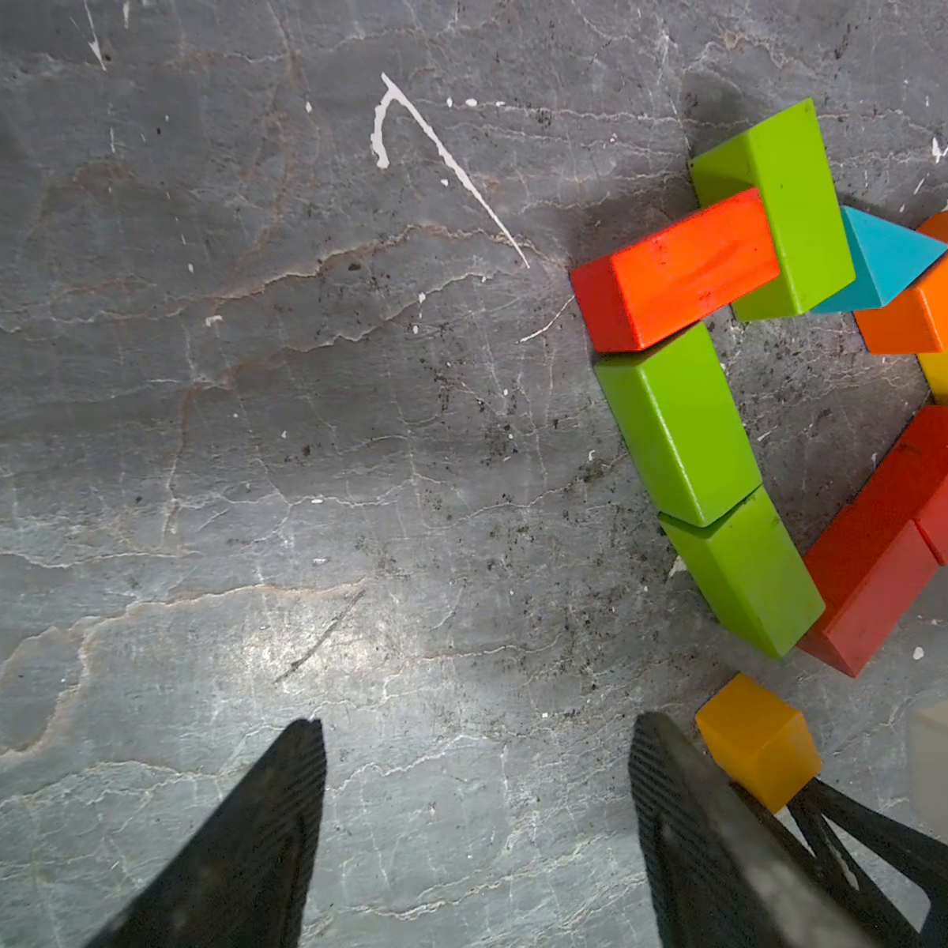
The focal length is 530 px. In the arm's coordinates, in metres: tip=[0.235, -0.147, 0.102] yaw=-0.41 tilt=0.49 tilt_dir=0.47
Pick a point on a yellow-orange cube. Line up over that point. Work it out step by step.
Yellow-orange cube: pixel (758, 739)
Where the gripper would land: (391, 588)
Gap right in the image ≈ 0.137 m
Gap up in the image ≈ -0.065 m
Image right, in the arm's axes = (cos(yaw), sin(yaw)) = (cos(-0.41), sin(-0.41)) = (0.917, -0.399)
Image up, in the arm's axes = (-sin(yaw), cos(yaw)) = (0.399, 0.917)
Move = gap right × image right + gap up × image up = 0.137 × (0.917, -0.399) + (-0.065) × (0.399, 0.917) = (0.100, -0.114) m
Goal = tip + move = (0.235, -0.147) + (0.100, -0.114) = (0.335, -0.261) m
Distance to move = √(0.100² + (-0.114)²) = 0.152 m
Lined up before the move (within 0.02 m)? 0.152 ≥ 0.02, so no
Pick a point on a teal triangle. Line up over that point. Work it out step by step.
Teal triangle: pixel (887, 255)
Where the gripper would land: (391, 588)
Gap right in the image ≈ 0.176 m
Gap up in the image ≈ 0.107 m
Image right, in the arm's axes = (cos(yaw), sin(yaw)) = (cos(-0.41), sin(-0.41)) = (0.917, -0.399)
Image up, in the arm's axes = (-sin(yaw), cos(yaw)) = (0.399, 0.917)
Move = gap right × image right + gap up × image up = 0.176 × (0.917, -0.399) + 0.107 × (0.399, 0.917) = (0.204, 0.028) m
Goal = tip + move = (0.235, -0.147) + (0.204, 0.028) = (0.439, -0.119) m
Distance to move = √(0.204² + 0.028²) = 0.206 m
Lined up before the move (within 0.02 m)? 0.206 ≥ 0.02, so no
